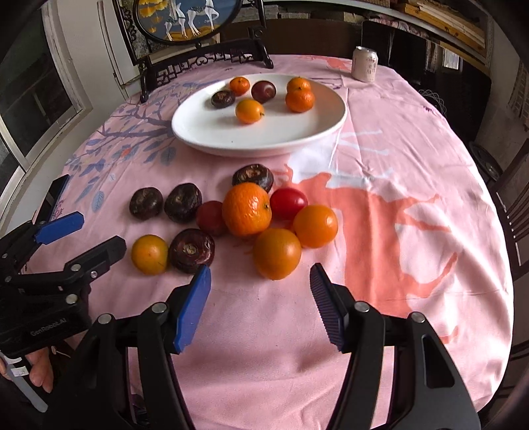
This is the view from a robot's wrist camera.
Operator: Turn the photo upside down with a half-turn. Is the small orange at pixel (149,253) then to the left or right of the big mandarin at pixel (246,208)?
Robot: right
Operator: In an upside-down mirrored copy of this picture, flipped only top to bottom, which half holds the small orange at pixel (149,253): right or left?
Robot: left
